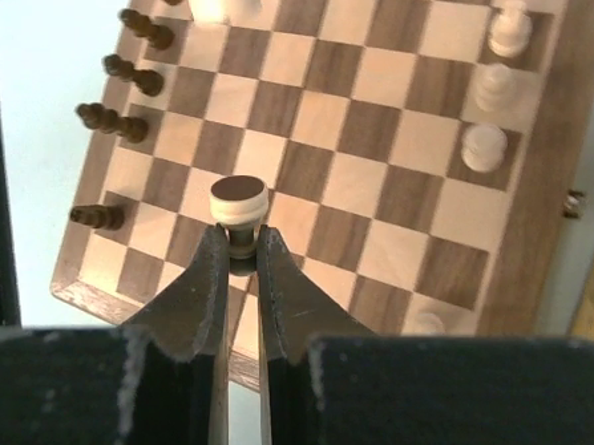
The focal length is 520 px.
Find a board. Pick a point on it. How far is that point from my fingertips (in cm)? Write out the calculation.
Where the fingertips would meet: at (246, 237), depth ≈ 14.9 cm
Board: at (351, 122), depth ≈ 28.7 cm
Ahead = object depth − fingertip depth = 28.7 − 14.9 = 13.8 cm
Right of the fingertips ≈ 5.7 cm
Down from the fingertips ≈ -4.7 cm
Straight-line distance = √(ahead² + right² + down²) = √(13.8² + 5.7² + (-4.7)²) = 15.7 cm
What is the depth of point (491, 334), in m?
0.249
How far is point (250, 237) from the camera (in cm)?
13.7
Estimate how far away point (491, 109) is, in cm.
25.6
